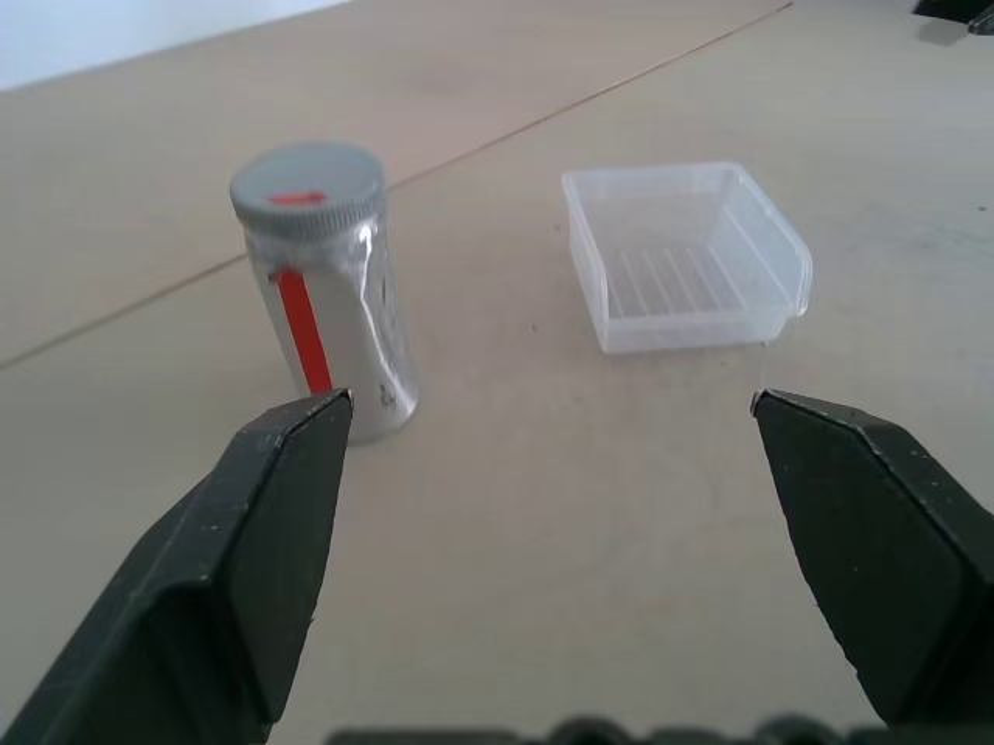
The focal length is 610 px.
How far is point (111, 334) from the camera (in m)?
0.305
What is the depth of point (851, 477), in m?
0.077
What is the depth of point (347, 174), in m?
0.203
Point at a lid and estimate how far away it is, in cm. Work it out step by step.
Position in the image: (308, 190)
Edge pixels: (232, 197), (384, 184)
Size in the image = sqrt((384 - 232)**2 + (197 - 184)**2) = 153 px
Actual size ~ 4.8 cm
Distance = focal length * actual size / size in the image = 610 * 4.8 / 153 = 19.1 cm
